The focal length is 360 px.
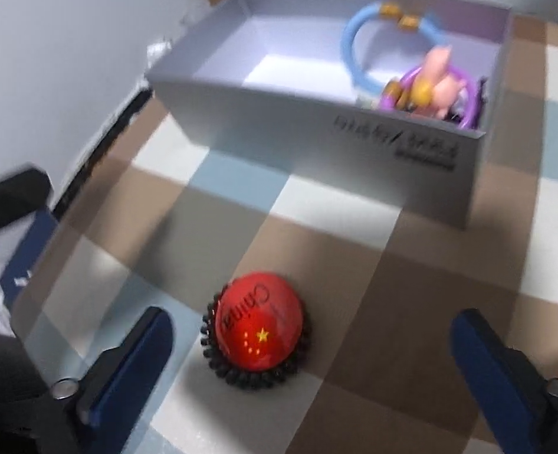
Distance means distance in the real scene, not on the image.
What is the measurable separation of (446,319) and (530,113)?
0.129m

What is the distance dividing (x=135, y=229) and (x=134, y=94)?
3.106 feet

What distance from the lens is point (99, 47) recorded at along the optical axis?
0.847 m

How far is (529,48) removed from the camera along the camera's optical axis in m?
0.184

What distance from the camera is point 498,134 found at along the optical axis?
16.4 cm

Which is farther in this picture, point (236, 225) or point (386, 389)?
point (236, 225)

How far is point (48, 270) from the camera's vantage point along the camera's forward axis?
0.230m

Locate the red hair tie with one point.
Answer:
(256,330)

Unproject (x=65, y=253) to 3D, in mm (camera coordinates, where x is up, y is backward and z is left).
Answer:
(-21, -232, 156)

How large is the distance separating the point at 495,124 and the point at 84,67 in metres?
1.018

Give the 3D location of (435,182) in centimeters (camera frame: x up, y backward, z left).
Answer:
(1.7, -13.1, -6.0)

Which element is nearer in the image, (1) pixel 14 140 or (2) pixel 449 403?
(2) pixel 449 403

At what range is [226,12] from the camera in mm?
214

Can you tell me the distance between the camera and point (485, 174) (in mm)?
156

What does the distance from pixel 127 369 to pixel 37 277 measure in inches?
8.50

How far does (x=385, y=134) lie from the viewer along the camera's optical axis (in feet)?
0.405

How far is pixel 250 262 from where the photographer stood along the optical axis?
17.8 cm
